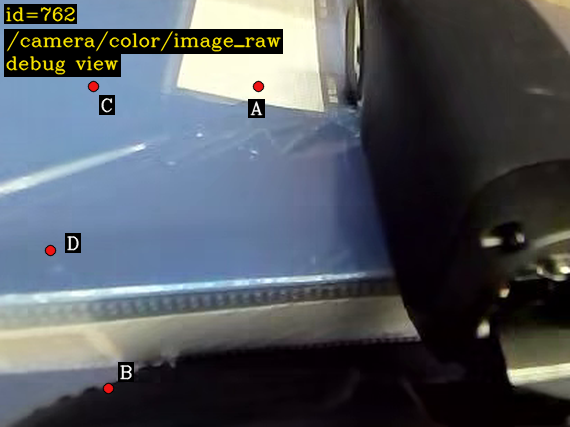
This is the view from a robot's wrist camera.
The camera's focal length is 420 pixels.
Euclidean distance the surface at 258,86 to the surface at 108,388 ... 6.6 cm
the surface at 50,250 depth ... 6.5 cm
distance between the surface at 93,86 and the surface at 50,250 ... 4.3 cm
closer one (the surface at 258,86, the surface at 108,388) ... the surface at 108,388
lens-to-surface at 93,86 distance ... 9.3 cm
